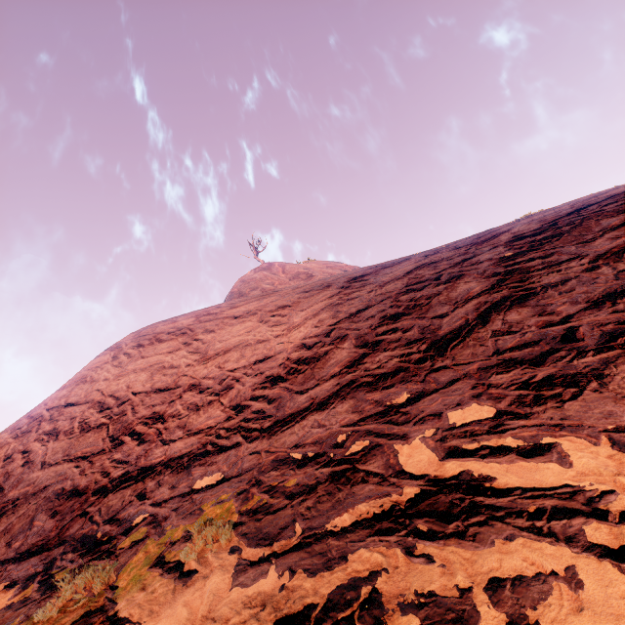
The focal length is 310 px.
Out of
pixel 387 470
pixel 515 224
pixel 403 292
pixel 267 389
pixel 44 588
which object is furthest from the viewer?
pixel 515 224

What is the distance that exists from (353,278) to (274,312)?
10.1 ft

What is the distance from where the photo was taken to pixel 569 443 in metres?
2.35

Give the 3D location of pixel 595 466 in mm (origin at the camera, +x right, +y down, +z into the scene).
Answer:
(1838, 1000, 2031)

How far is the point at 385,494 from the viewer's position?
265 centimetres

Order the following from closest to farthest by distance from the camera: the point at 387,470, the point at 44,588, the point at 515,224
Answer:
the point at 387,470, the point at 44,588, the point at 515,224

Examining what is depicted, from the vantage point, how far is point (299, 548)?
7.94 ft

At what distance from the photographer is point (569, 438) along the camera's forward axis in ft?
7.89

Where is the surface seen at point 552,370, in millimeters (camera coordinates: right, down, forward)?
(2586, 627, 3371)

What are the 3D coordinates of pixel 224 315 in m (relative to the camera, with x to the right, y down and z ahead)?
(-3.72, 0.14, 13.14)

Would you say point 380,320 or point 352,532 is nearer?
point 352,532

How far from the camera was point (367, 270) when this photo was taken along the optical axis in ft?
39.0

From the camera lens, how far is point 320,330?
27.3 feet

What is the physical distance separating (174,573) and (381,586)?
2007 millimetres

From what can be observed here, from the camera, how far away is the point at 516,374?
11.9 ft

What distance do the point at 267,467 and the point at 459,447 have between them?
2.47m

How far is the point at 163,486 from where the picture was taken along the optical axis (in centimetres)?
491

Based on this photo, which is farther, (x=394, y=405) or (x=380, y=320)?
(x=380, y=320)

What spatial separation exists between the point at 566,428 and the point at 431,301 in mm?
4454

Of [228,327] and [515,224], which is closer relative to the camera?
[515,224]

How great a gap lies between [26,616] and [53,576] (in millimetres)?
785

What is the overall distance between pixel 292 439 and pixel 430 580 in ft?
10.1

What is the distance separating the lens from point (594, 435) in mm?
2334
